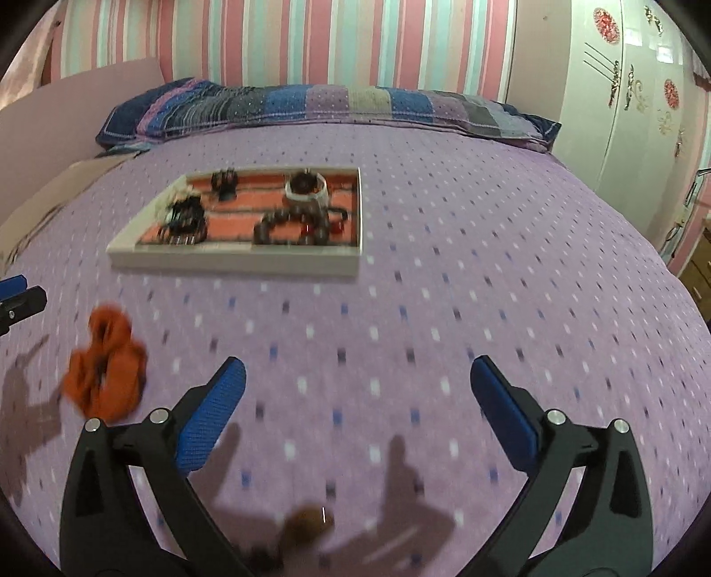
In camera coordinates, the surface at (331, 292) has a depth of 26 cm.
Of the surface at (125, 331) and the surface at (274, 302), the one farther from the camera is the surface at (274, 302).
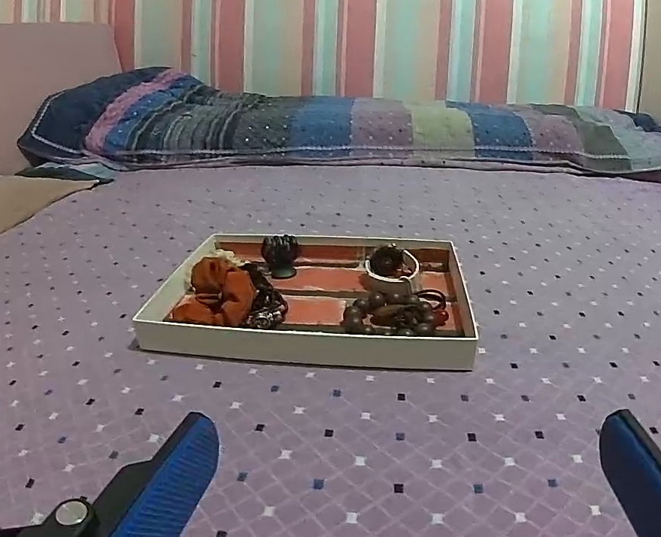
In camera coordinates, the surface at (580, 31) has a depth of 152 cm.
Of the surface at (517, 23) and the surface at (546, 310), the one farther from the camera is the surface at (517, 23).
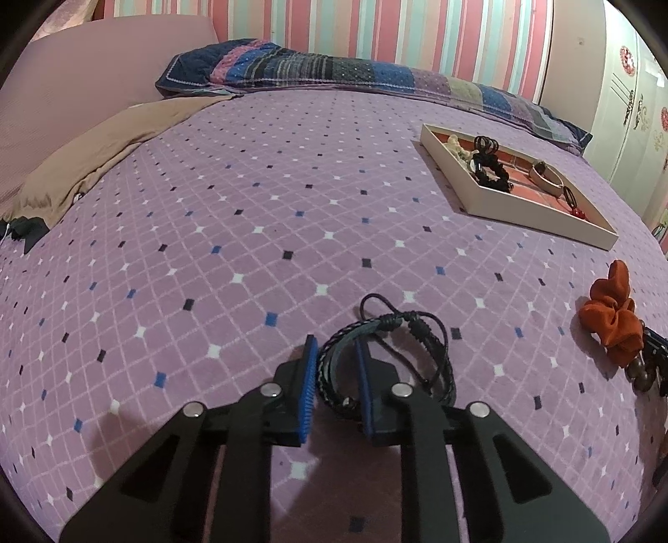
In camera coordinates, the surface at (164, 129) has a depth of 45 cm.
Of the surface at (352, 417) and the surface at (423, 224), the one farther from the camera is the surface at (423, 224).
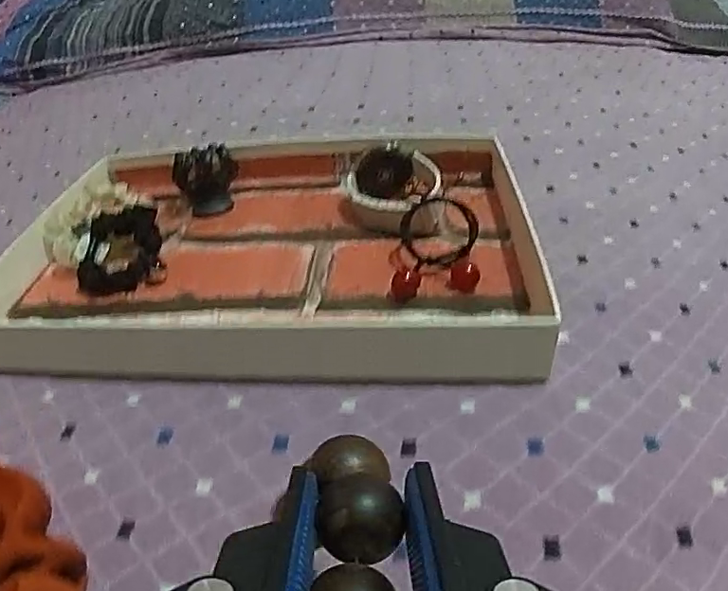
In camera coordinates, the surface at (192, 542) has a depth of 20 cm.
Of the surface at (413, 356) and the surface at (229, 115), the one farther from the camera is the surface at (229, 115).
